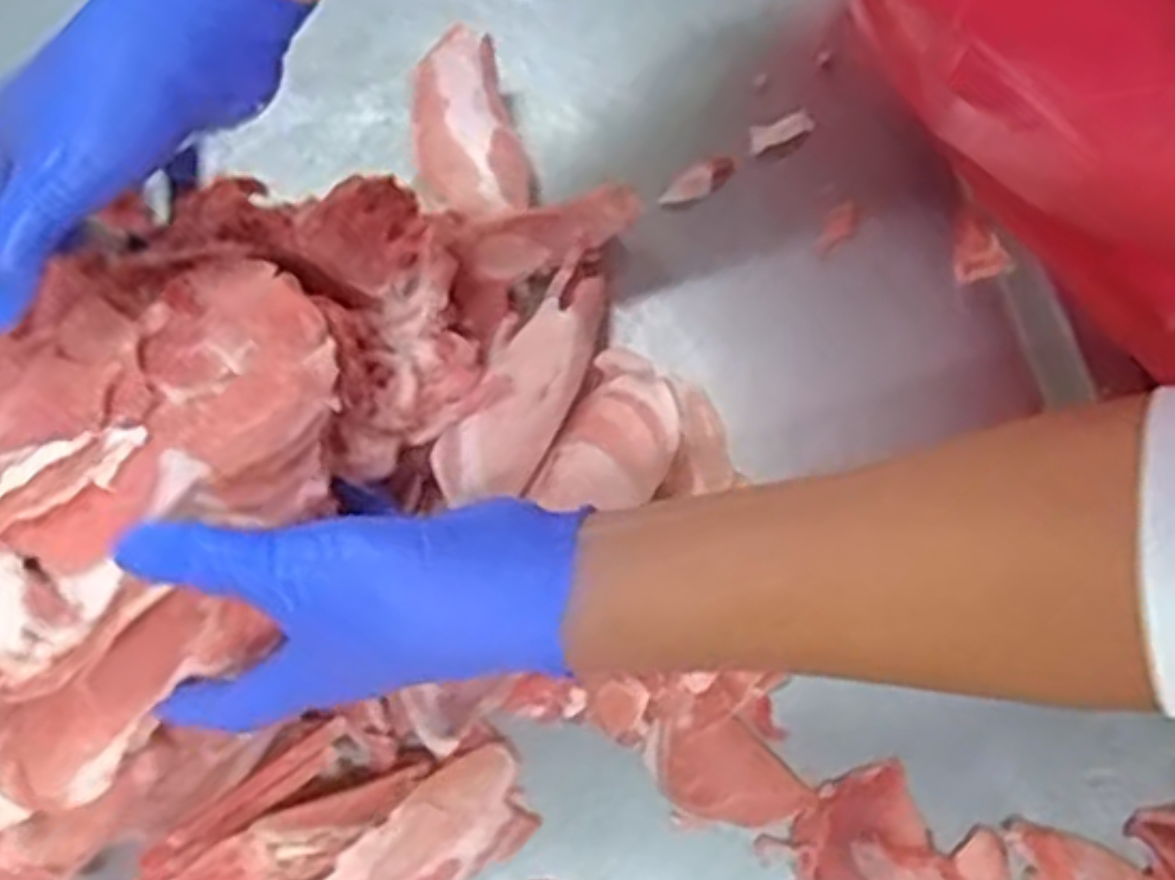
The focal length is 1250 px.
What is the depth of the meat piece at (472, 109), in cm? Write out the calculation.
Edge pixels: (452, 26), (510, 213)
Physical span: about 9.8 cm
Apparent span = sqrt((510 - 452)^2 + (213 - 26)^2) = 196 px
Distance = focal length * physical span / apparent span = 1250 * 9.8 / 196 = 62.5 cm
